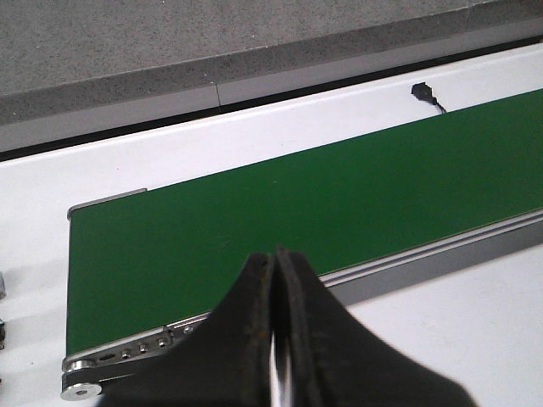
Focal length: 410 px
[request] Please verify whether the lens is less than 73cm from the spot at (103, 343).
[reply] Yep
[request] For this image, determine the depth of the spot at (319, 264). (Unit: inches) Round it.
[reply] 14in
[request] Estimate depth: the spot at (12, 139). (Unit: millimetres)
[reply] 557mm
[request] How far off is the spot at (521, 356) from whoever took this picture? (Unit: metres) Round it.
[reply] 0.36m
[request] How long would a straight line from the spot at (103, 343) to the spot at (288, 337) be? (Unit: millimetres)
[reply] 281mm
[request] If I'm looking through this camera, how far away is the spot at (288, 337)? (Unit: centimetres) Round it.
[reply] 9cm
